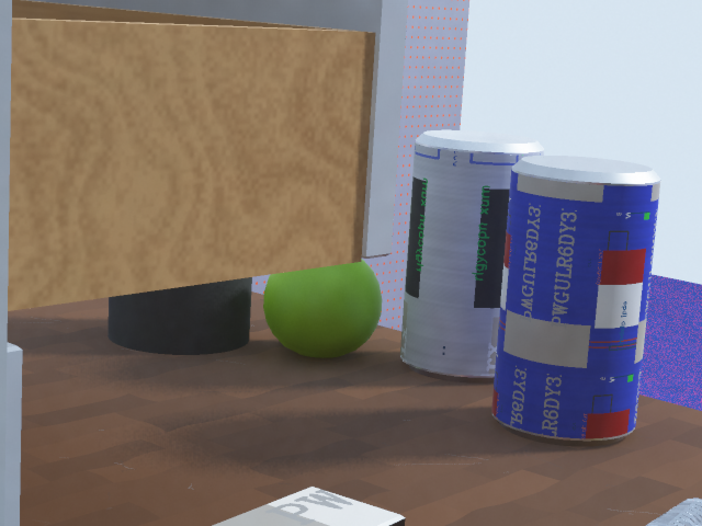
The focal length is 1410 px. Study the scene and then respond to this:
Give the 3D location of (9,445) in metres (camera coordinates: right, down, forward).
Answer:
(-0.088, 0.047, 0.364)

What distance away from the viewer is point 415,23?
114.89 inches

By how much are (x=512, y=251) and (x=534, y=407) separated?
0.069 m

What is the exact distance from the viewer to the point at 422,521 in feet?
1.706

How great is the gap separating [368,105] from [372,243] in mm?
44

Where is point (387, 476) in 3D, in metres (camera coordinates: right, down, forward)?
(0.015, 0.086, 0.566)

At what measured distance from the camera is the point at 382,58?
440 millimetres

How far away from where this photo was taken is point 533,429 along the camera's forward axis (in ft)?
2.025

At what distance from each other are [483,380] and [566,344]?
4.33 inches

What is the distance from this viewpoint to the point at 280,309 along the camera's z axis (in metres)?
0.720

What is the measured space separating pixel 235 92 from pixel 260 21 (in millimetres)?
80

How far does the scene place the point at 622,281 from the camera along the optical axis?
603 millimetres

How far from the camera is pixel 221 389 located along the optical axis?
0.673 meters

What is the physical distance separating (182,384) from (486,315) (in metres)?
0.153

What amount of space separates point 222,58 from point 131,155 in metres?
0.040

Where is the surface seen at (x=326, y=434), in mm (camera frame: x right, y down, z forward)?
(-11, 75, 615)

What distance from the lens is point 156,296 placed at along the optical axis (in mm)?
726

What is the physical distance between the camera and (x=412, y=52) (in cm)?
292.9
